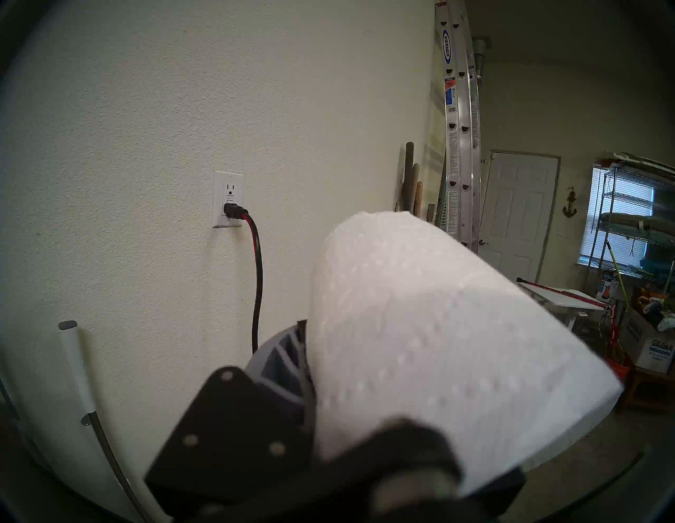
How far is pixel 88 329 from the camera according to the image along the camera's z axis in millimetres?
346

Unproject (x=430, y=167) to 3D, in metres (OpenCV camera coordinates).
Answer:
(0.602, -0.549, 1.547)

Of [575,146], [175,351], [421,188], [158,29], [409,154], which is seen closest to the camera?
[158,29]

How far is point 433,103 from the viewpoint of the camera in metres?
1.386

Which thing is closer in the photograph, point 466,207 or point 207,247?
point 207,247

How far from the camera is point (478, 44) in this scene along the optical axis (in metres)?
2.427

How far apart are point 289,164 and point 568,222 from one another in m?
3.625

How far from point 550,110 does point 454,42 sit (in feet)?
8.062

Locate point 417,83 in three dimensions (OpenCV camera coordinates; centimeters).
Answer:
(40.5, -83.9, 115.6)

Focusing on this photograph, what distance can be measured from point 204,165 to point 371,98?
26.59 inches

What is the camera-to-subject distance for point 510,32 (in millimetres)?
2049

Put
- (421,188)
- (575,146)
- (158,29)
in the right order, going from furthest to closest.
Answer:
(575,146) → (421,188) → (158,29)

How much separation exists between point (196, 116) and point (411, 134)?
3.460ft

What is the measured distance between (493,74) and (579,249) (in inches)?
96.54

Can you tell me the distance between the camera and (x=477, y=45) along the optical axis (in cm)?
243.9

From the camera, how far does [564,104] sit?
2427 mm

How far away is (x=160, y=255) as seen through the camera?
1.418 ft

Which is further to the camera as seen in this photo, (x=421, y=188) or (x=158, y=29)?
(x=421, y=188)

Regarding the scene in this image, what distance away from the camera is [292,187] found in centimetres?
65.8

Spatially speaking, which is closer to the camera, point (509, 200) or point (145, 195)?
point (145, 195)

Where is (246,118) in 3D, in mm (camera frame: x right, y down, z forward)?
(-182, -289, 511)

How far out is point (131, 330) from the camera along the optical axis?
40.8 centimetres

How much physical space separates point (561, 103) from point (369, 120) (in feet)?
10.920
